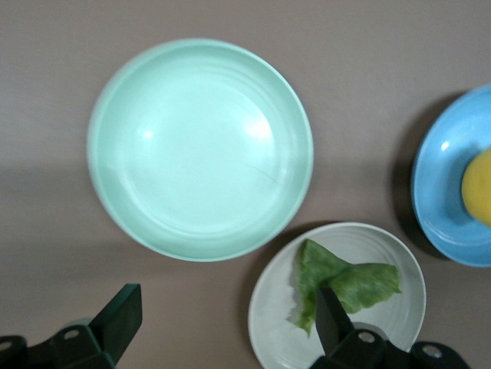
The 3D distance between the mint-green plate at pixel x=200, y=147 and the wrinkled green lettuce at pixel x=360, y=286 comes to 21 cm.
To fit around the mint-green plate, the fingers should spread 20 cm.
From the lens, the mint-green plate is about 29 cm away.
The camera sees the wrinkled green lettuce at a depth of 29 cm.
